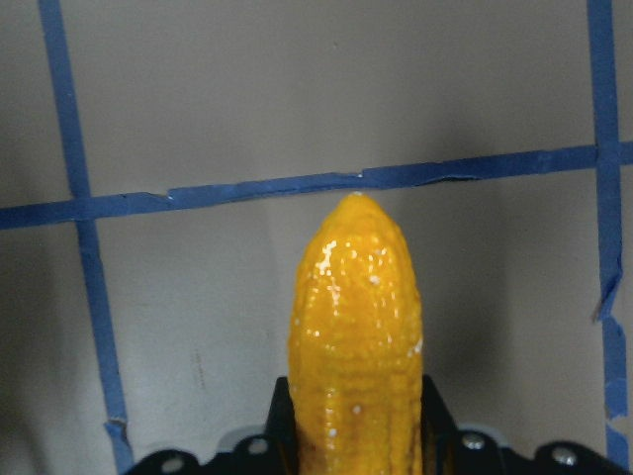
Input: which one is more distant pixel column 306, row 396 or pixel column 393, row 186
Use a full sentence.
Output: Out of pixel column 306, row 396 and pixel column 393, row 186, the one further from the camera is pixel column 393, row 186.
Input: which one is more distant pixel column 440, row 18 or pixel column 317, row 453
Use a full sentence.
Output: Out of pixel column 440, row 18 and pixel column 317, row 453, the one further from the camera is pixel column 440, row 18.
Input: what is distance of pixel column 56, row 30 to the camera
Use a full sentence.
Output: From the viewpoint of this photo, pixel column 56, row 30 is 20.5 centimetres away.
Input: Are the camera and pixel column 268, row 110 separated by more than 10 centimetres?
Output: yes
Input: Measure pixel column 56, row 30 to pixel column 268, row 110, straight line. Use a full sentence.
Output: Measured in 3D, the distance from pixel column 56, row 30 to pixel column 268, row 110 is 10.3 centimetres.
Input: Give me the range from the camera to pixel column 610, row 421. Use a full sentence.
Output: The z-distance from the camera to pixel column 610, row 421 is 21.2 centimetres.
